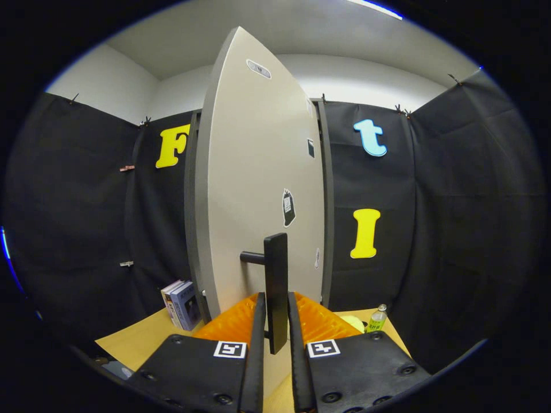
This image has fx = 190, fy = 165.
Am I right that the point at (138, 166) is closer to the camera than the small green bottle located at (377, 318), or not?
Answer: No
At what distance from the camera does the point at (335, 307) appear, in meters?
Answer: 0.96 m
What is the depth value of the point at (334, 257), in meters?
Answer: 0.97 m
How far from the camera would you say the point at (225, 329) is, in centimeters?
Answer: 8 cm
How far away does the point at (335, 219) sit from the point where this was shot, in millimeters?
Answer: 975 mm
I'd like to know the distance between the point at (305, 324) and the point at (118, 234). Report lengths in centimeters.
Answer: 123 cm
